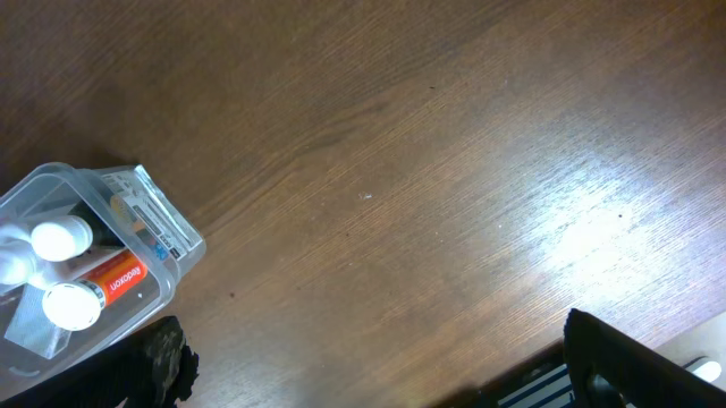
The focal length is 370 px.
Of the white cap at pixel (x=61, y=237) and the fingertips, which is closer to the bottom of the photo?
The fingertips.

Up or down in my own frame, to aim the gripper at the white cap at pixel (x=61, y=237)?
Down.

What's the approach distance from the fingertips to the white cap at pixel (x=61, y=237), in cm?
Approx. 14.6 centimeters.

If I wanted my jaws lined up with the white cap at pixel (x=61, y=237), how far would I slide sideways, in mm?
207 millimeters to the left.

